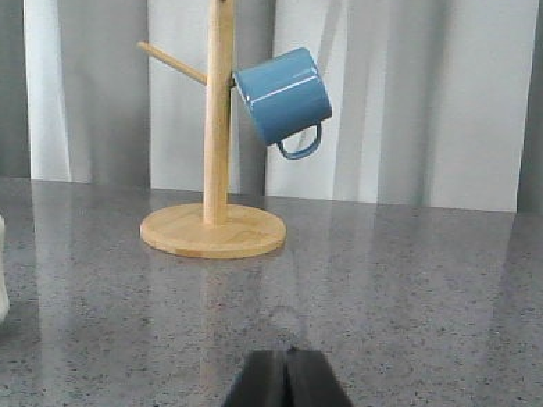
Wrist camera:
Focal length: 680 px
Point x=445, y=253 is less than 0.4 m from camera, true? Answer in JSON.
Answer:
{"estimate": false}
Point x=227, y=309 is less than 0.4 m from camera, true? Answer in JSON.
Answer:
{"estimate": false}
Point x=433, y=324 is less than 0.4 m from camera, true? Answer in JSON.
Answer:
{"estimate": false}
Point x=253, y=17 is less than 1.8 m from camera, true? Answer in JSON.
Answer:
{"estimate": true}
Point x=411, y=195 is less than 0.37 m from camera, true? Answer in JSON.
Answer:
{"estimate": false}
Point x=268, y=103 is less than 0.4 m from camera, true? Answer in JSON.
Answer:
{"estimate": false}
